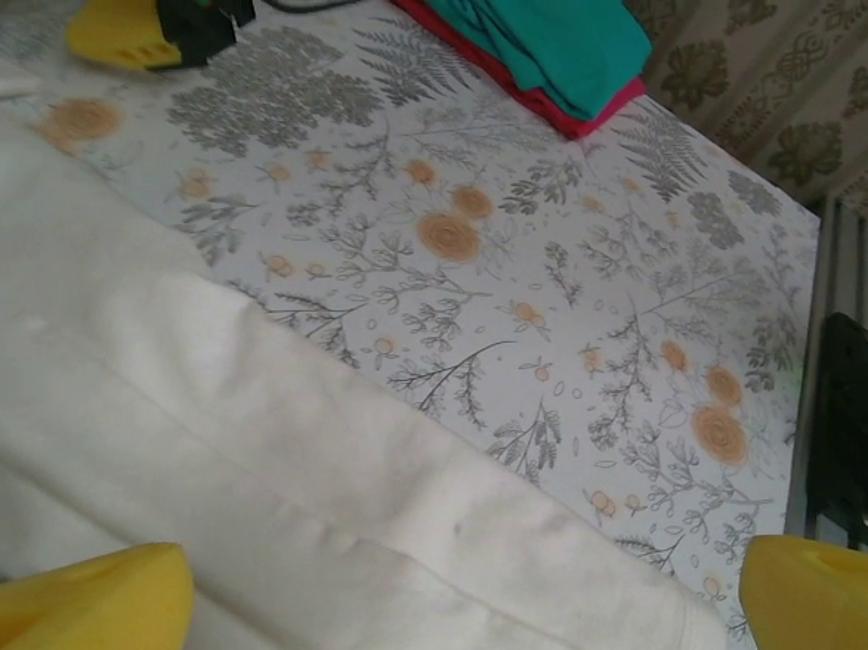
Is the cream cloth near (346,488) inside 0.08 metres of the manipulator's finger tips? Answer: No.
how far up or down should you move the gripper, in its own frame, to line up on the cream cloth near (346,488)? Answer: Down: 0.081 metres.
